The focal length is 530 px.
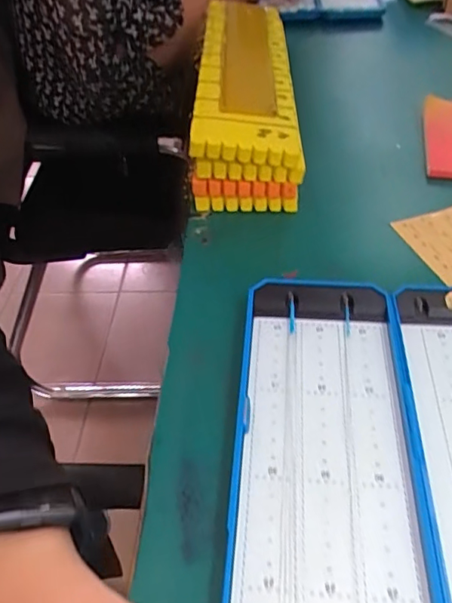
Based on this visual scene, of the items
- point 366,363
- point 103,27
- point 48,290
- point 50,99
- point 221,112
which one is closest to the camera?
point 366,363

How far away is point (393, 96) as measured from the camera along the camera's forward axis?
0.766m

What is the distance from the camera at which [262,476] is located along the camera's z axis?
10.05 inches

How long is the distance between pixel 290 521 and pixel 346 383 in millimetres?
83

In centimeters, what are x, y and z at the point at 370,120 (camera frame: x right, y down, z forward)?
(21.1, -26.4, 77.5)

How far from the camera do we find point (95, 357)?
1406mm

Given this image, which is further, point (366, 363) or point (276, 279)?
point (276, 279)

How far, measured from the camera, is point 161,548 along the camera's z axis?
0.242 metres

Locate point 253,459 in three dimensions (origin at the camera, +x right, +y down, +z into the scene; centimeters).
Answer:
(1.3, 7.7, 26.1)

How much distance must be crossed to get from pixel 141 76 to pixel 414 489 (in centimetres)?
62.1

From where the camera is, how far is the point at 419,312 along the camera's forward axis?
0.326 metres

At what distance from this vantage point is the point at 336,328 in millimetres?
322

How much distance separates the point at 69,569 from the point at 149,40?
633 millimetres

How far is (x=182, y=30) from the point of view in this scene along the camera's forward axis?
2.144ft

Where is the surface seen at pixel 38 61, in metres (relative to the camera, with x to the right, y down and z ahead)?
(-0.285, -0.364, 0.813)

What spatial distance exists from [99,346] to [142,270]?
269mm

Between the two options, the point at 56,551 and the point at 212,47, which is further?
the point at 212,47

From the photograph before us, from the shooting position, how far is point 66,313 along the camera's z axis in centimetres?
144.0

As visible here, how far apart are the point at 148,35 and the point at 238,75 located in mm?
246

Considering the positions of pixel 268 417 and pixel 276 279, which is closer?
pixel 268 417

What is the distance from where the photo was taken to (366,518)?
0.241 metres

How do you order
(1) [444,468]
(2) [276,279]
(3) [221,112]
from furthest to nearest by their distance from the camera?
(3) [221,112]
(2) [276,279]
(1) [444,468]

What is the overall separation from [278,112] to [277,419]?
261 mm
